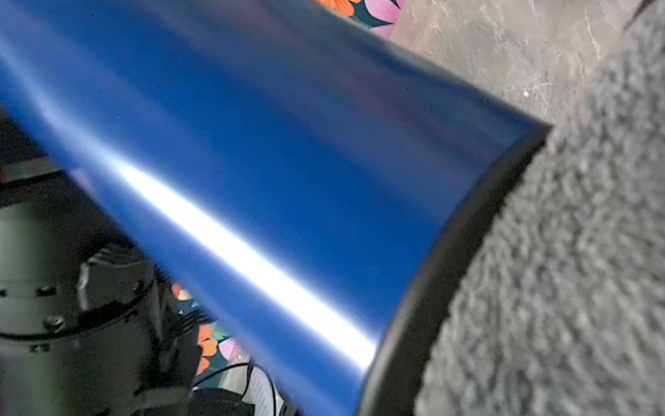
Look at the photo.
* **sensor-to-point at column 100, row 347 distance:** 0.239 m
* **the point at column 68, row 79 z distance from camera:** 0.120 m
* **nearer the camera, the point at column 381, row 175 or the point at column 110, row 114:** The point at column 381, row 175
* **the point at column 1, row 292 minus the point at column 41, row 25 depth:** 0.096 m
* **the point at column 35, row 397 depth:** 0.243 m
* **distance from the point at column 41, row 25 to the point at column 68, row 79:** 0.016 m
